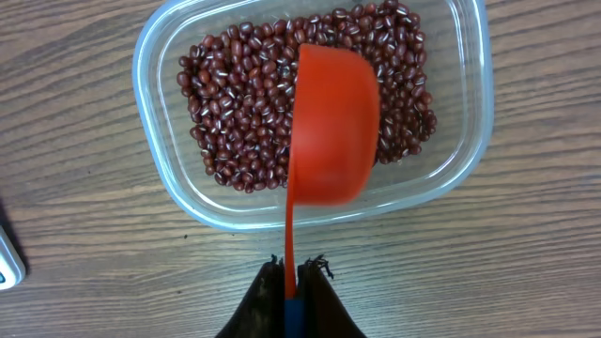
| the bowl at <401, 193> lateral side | Right. |
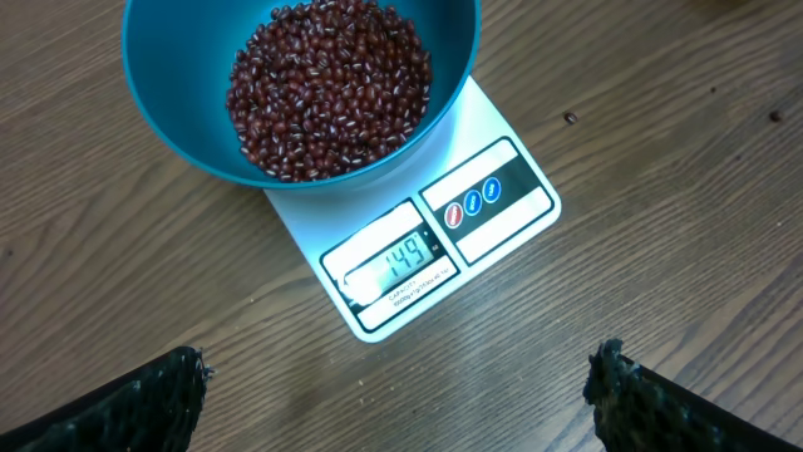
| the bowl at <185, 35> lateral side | Left. |
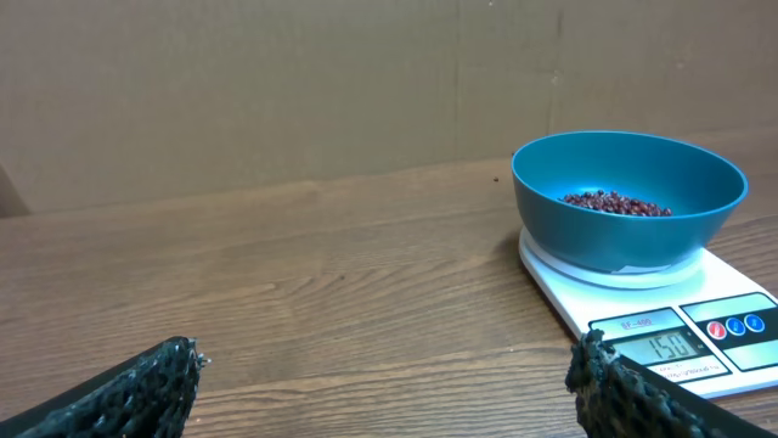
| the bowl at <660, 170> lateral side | Right. |
